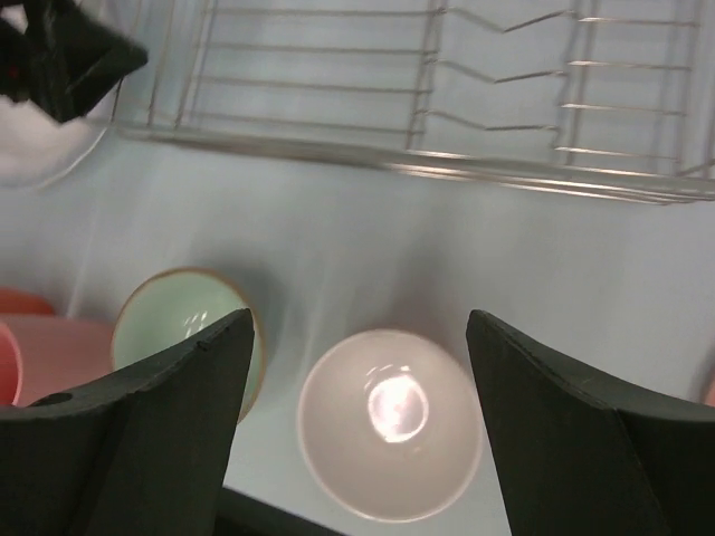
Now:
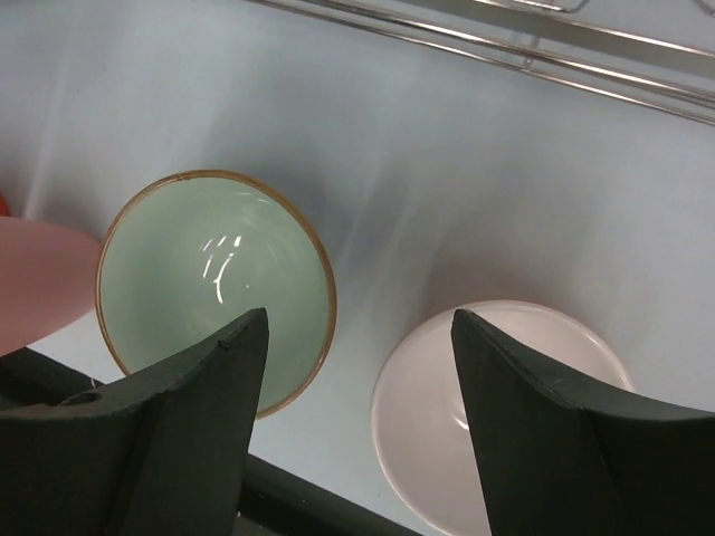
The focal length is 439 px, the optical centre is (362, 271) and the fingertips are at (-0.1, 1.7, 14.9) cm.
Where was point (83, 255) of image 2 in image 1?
[102, 338]
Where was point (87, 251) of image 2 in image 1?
[105, 335]
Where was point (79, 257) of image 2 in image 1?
[99, 339]
